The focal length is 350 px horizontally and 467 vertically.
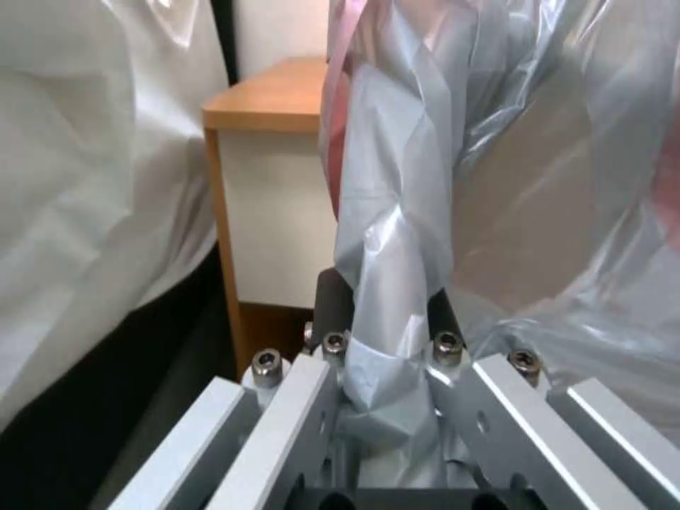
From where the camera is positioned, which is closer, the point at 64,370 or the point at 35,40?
the point at 35,40

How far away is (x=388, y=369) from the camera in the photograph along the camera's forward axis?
0.09 m

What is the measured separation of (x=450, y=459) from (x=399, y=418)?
1.7 cm

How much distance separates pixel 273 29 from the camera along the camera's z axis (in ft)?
1.93

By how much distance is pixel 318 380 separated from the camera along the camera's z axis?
8.5cm

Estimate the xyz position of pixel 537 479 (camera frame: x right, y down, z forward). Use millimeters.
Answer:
(38, 33, 67)

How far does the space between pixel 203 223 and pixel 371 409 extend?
40.4cm

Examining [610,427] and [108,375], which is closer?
[610,427]

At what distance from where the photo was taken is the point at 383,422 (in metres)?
0.09

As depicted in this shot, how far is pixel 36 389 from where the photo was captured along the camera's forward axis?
209 millimetres

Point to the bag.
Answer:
(394, 284)

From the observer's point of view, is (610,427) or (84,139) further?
(84,139)

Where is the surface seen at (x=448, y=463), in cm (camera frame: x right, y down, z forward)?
(3.0, 4.4, 9.6)

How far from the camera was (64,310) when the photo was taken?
0.636 feet

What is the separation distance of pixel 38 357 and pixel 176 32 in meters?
0.29

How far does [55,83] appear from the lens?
6.83 inches

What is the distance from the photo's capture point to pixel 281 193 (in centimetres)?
33.3

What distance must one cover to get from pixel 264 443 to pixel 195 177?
397 millimetres
